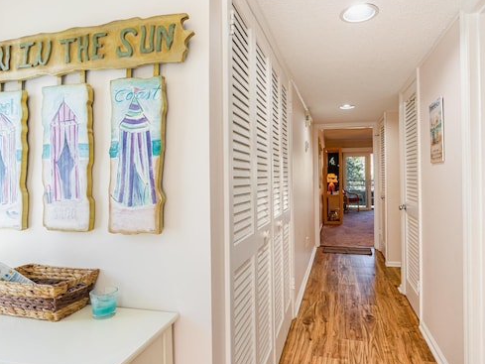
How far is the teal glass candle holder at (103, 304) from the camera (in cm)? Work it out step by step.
Edges: (106, 286), (106, 318)
Real span ≈ 11.2 cm
Span in pixels = 318 − 286 = 32 px
Focal length ≈ 300 px
Distance = focal length × real span ÷ span in pixels = 300 × 11.2 ÷ 32 = 105.0 cm
